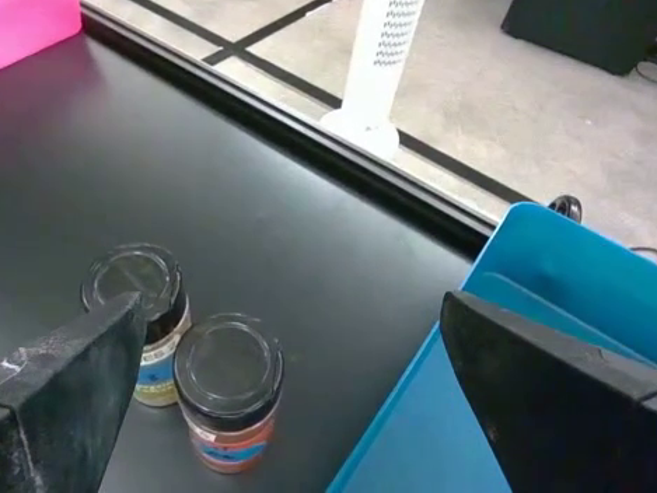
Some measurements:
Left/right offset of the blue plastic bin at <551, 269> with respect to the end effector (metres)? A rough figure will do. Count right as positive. 0.19
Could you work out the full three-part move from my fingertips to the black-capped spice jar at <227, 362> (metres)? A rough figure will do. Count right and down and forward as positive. -0.02, 0.05, 0.05
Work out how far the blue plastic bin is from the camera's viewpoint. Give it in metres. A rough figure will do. 0.31
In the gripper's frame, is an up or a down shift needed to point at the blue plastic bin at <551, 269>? down
